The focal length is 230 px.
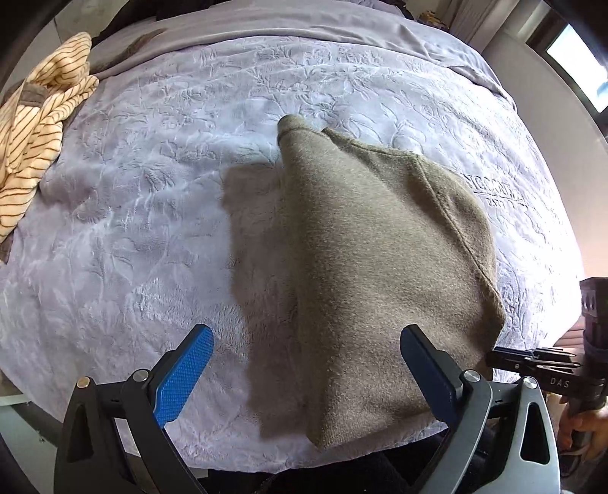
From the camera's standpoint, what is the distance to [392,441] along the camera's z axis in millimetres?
175

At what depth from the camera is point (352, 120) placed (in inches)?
10.65

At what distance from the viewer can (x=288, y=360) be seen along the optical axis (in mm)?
179

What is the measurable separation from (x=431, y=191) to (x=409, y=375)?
168 millimetres

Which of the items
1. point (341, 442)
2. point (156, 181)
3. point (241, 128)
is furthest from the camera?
point (241, 128)

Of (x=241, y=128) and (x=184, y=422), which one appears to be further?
(x=241, y=128)

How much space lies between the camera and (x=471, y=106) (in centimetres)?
35.1

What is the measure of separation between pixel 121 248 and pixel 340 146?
254 millimetres

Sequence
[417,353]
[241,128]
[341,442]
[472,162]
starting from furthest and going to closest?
[472,162] > [241,128] > [341,442] > [417,353]

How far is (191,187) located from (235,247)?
89 mm

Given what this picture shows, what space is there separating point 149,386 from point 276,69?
0.42 metres

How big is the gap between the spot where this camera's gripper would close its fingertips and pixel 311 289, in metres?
0.03

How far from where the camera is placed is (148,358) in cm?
15.9

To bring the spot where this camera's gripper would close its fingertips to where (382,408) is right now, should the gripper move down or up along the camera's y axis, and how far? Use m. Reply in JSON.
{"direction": "down", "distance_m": 0.074}

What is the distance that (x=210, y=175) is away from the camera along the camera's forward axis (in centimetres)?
23.0

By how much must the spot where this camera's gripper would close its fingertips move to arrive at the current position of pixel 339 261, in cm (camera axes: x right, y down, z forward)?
(2.2, -3.3, 2.0)

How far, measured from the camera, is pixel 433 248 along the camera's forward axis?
0.18 m

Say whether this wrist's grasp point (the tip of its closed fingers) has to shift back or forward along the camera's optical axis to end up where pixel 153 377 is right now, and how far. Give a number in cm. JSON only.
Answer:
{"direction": "back", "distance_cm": 6.7}

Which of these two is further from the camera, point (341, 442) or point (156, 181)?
point (156, 181)

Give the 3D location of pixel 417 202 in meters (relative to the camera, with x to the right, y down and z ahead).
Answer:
(0.109, -0.055, 0.205)

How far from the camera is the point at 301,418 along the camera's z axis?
169mm

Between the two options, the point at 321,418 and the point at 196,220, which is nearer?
the point at 321,418

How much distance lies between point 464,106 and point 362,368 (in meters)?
0.54

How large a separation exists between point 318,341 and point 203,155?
9.27 inches

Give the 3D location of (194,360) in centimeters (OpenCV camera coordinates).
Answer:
(-5.0, 4.6, 9.1)

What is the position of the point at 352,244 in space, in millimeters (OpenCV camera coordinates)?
(32, -10, 156)

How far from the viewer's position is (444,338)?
16.0 cm
